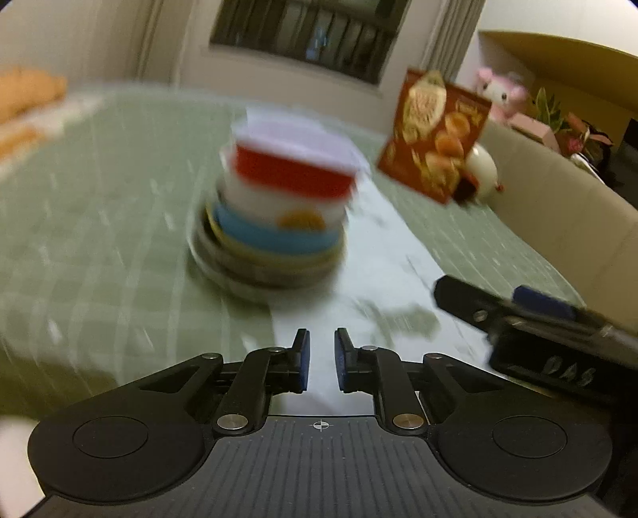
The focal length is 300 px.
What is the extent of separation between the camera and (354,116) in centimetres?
224.8

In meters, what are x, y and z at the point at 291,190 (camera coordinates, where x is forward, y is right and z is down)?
(0.248, -0.023, -0.063)

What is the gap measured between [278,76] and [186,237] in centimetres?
218.0

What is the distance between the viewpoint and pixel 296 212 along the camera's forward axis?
0.26 m

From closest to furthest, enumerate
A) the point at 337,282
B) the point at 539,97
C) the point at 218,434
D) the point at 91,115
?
the point at 218,434 < the point at 337,282 < the point at 91,115 < the point at 539,97

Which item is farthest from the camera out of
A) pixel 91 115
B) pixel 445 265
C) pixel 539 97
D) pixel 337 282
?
pixel 539 97

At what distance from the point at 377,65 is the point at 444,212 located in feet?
6.56

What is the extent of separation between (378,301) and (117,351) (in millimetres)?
305

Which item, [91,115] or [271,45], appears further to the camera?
[271,45]

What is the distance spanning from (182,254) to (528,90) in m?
1.81

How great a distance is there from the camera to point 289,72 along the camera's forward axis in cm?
198.9

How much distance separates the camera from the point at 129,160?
0.47 meters

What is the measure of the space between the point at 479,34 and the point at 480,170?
1.15m

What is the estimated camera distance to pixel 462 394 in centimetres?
6.7

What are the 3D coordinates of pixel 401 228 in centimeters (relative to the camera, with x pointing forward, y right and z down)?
(57.4, 16.3, -7.0)

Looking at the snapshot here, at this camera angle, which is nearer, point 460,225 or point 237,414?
point 237,414

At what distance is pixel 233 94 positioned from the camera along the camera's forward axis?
2.00 m

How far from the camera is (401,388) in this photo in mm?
75

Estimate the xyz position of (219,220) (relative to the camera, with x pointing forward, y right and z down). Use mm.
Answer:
(292, -102, -45)

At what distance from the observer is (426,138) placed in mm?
776

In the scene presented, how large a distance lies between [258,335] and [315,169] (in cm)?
16.4

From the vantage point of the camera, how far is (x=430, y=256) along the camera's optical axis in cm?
52.2

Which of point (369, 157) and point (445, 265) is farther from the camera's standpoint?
point (369, 157)
